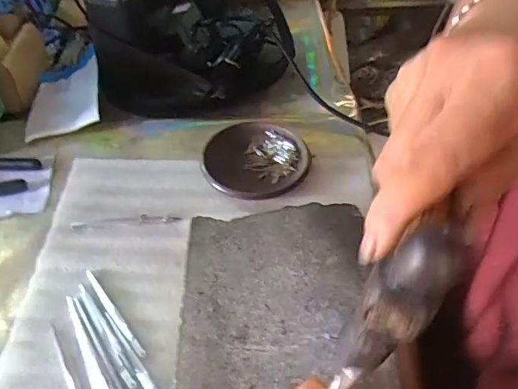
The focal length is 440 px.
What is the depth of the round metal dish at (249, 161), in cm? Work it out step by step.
Endpoints: (201, 159), (312, 159)
True span ≈ 11.8 cm
Span in pixels = 312 - 201 = 111 px
Depth = focal length * true span / span in pixels = 440 * 11.8 / 111 = 46.8 cm
